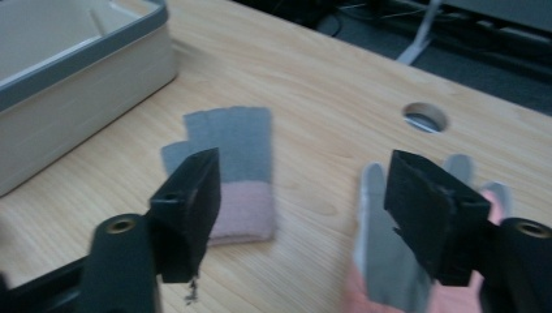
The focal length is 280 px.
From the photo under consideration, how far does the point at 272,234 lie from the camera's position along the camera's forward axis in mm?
232

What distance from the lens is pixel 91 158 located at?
282mm

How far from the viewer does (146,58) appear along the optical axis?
0.30 meters

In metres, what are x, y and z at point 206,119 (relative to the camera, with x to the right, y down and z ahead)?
(-0.074, -0.039, 0.303)

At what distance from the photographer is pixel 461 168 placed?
0.23 m

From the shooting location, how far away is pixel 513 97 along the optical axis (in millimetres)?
1245

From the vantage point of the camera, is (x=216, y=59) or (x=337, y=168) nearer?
(x=337, y=168)

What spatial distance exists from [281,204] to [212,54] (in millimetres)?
253

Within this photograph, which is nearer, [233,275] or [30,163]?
[233,275]

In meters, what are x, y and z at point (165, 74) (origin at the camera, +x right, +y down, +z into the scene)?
(-0.132, -0.098, 0.340)

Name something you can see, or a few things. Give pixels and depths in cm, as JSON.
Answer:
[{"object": "grey-rimmed empty bin", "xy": [78, 71], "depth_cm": 24.9}]

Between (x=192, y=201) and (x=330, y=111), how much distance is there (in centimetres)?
27.5

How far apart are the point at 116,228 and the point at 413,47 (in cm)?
164.4

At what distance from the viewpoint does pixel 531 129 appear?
12.12 inches

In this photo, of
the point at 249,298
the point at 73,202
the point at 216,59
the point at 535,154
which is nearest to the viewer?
the point at 249,298

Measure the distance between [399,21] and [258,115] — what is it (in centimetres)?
164.7

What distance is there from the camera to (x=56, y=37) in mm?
378

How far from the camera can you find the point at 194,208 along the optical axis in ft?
0.24
